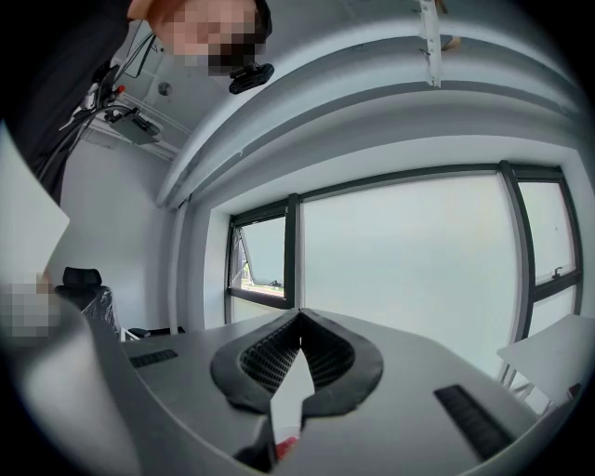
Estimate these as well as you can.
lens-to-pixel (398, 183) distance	2.5 feet
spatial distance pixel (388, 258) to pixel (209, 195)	5.9 feet
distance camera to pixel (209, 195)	4.7 feet
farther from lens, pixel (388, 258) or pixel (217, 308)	Pixel (217, 308)
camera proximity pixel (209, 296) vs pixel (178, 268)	Pixel (209, 296)
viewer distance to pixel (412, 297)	2.2 feet
